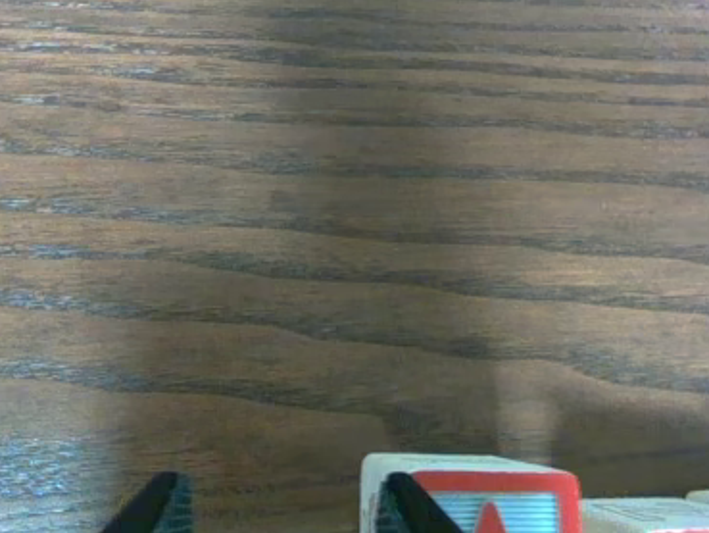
camera to the spot at (435, 120) distance pls
[meters] 0.147
I need to know which is nearer the camera, the spot at (314, 127) or the spot at (93, 447). spot at (93, 447)
Does the spot at (464, 176) appear deeper in the image than the spot at (496, 464)? Yes.
From this vantage point, how far off is the spot at (381, 231) (meters)? 0.139
does the spot at (563, 68) sit further than 0.1 metres away from the lens Yes.
In three-dimensional space, how far apart are the spot at (435, 120) and the spot at (314, 127) (meters)? 0.028
